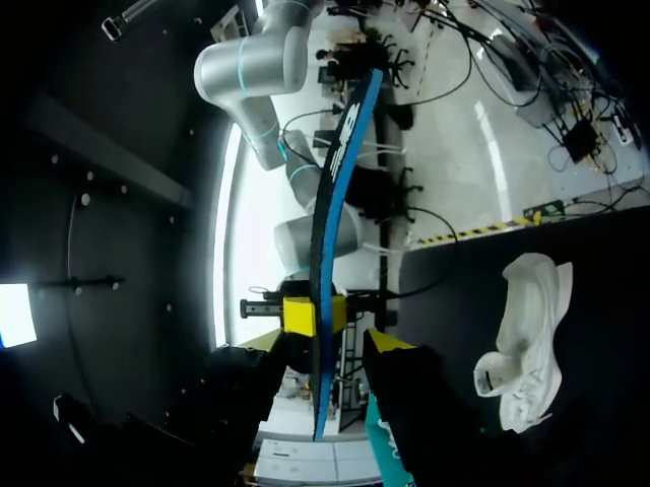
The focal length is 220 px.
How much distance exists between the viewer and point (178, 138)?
8.027 feet

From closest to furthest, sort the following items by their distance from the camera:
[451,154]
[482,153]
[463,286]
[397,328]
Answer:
[463,286]
[397,328]
[482,153]
[451,154]

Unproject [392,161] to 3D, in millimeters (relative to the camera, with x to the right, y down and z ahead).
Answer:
(995, -1298, 2903)

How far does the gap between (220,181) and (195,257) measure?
117.9cm

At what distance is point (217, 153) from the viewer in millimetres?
2845

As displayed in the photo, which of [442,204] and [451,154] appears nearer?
[451,154]

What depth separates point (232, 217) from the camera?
125.19 inches

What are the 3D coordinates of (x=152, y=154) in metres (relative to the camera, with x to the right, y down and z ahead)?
(-2.321, -1.267, 1.968)

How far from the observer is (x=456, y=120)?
1317mm

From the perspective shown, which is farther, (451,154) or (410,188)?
(410,188)

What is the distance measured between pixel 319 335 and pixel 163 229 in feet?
10.956

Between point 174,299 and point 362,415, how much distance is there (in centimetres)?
358.6

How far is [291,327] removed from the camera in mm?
146

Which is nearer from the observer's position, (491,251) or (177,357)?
(491,251)

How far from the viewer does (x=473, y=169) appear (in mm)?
1232

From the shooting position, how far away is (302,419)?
275.1 cm

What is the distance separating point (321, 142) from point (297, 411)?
14.644ft

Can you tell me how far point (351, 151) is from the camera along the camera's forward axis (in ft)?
0.273

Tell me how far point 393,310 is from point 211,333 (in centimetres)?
258.0

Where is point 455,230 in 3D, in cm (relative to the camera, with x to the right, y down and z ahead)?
(106.4, -14.9, 152.7)

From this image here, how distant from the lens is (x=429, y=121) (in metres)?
1.760

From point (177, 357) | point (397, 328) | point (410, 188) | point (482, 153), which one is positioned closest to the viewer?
point (397, 328)

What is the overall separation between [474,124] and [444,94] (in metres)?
0.564
